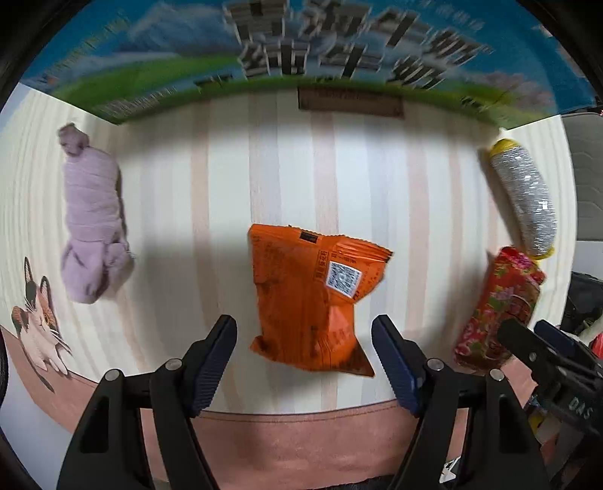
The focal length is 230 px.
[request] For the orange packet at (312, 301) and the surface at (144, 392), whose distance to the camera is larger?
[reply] the orange packet at (312, 301)
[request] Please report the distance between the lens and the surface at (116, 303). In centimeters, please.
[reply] ~11.8cm
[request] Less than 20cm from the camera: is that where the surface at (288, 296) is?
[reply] yes
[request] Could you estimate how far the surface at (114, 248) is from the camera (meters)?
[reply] ~0.100m
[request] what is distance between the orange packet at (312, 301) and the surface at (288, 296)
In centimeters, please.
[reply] ~1.3cm
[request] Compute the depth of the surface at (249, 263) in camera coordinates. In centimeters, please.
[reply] ~12.0cm
